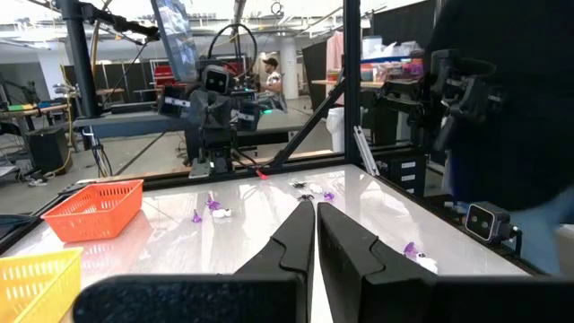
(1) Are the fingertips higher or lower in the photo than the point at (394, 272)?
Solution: Higher
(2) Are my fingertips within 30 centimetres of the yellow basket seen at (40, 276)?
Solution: No
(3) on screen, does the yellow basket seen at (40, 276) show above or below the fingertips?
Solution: Below
